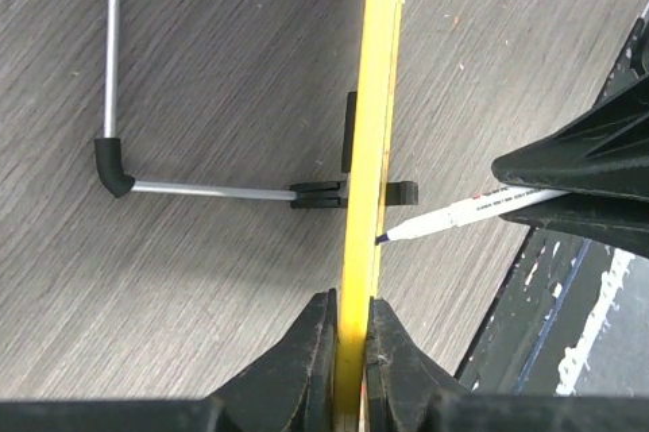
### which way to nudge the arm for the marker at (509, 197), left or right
right

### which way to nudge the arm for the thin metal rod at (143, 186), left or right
left

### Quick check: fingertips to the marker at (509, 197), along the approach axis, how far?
around 8.4 cm

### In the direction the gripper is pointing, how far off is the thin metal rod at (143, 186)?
around 10.6 cm

